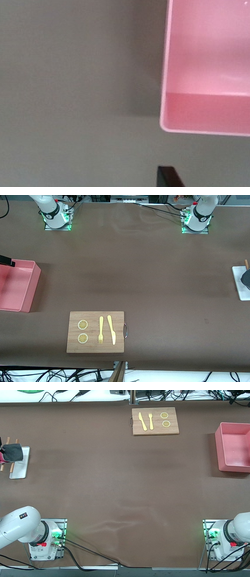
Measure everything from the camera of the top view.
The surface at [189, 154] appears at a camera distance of 0.63m.
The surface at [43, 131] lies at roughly 0.62m from the camera.
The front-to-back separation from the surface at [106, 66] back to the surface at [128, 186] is 0.11m.
